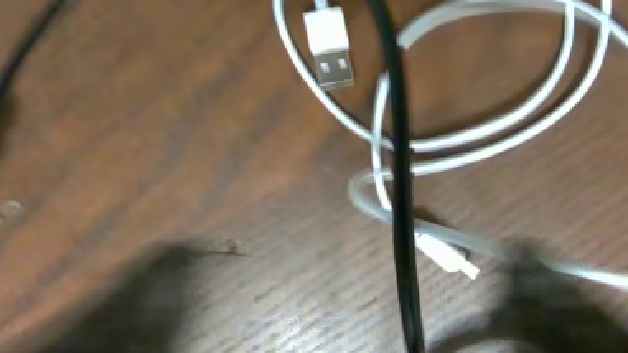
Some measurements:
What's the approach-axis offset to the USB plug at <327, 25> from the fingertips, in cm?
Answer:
11.0
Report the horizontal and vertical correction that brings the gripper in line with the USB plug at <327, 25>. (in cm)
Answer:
left by 0.3 / up by 1.8
